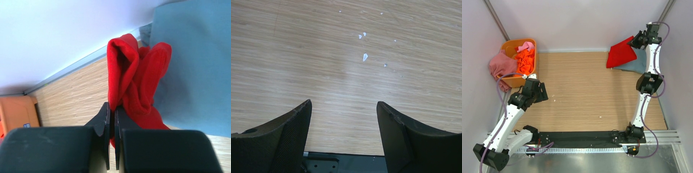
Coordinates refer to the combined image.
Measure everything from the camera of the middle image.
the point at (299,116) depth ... 109 mm
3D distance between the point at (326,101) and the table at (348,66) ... 86 mm
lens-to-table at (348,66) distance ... 302 mm
